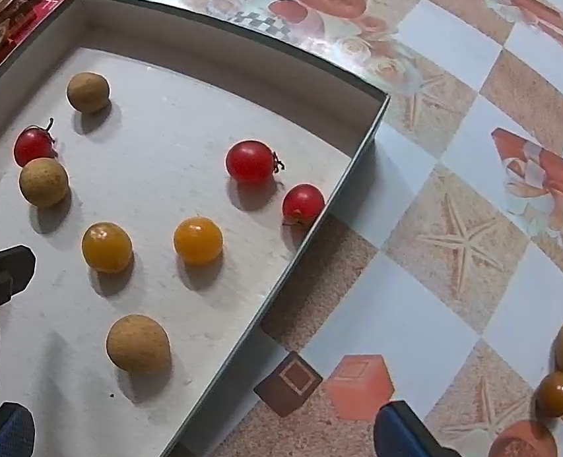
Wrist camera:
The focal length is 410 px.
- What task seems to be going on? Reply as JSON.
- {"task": "picking up or sorting small round fruits in a shallow box"}
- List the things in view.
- There are red and orange cherry tomatoes, brown round items, a shallow box, a patterned tablecloth and dark gripper parts.
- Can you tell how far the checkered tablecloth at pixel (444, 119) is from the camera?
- 0.217 m
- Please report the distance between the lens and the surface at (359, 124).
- 0.204 m
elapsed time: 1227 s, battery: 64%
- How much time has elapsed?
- 1227 s
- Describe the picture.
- A shallow, pale-bottomed box holding small red, orange and brown round items sits on a checkered surface printed with starfish.
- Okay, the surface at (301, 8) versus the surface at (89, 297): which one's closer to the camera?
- The surface at (89, 297)
